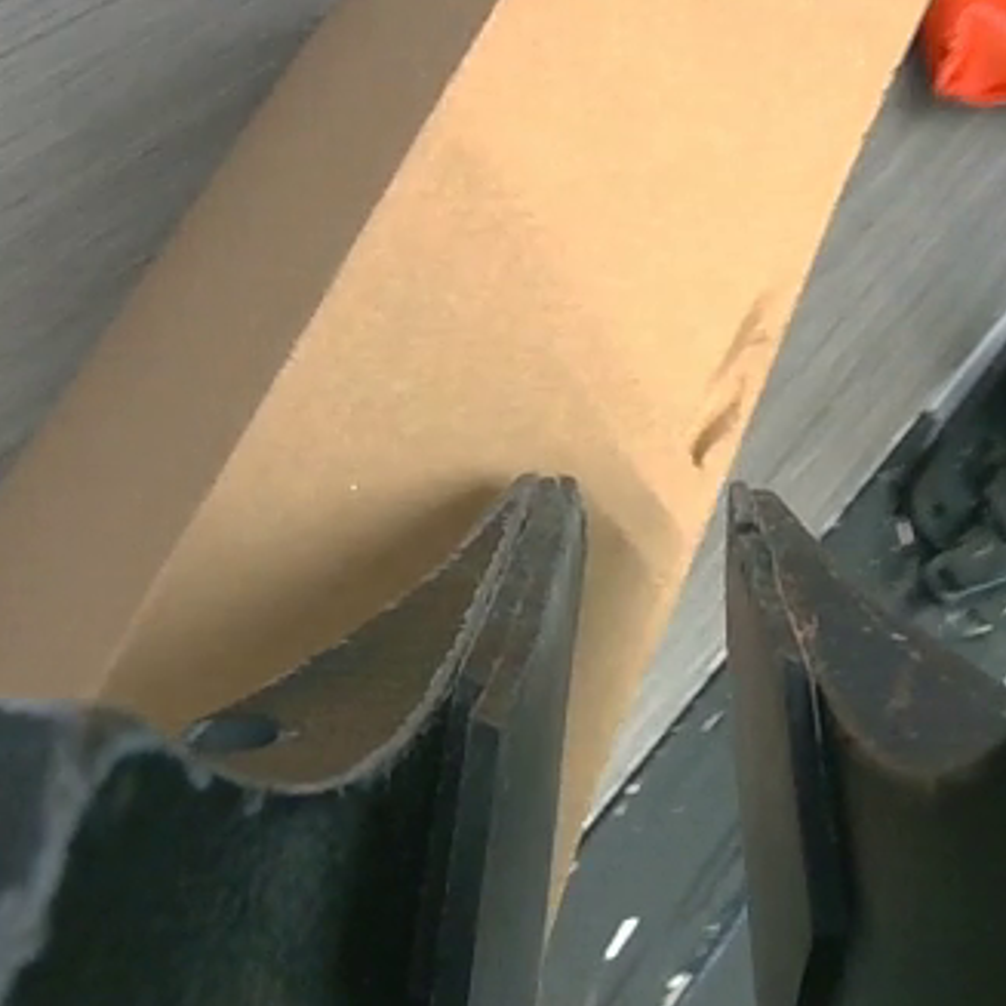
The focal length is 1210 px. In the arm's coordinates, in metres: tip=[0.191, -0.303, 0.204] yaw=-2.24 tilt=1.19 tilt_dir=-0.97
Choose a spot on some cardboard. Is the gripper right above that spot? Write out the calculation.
Cardboard: at (506, 238)
Going straight down, the gripper lands at: (596, 514)
Gap right in the picture ~ -0.014 m
Gap up in the picture ~ 0.035 m
Picture right, in the arm's axes = (cos(yaw), sin(yaw)) = (cos(-2.24), sin(-2.24)) = (-0.620, -0.784)
Picture up, in the arm's axes = (-sin(yaw), cos(yaw)) = (0.784, -0.620)
Move = gap right * picture right + gap up * picture up = -0.014 * (-0.620, -0.784) + 0.035 * (0.784, -0.620) = (0.036, -0.011) m
Goal = tip + move = (0.191, -0.303) + (0.036, -0.011) = (0.227, -0.314) m
Length of the move = sqrt(0.036**2 + (-0.011)**2) = 0.038 m
Lined up (within 0.02 m)? 0.038 >= 0.02, so no
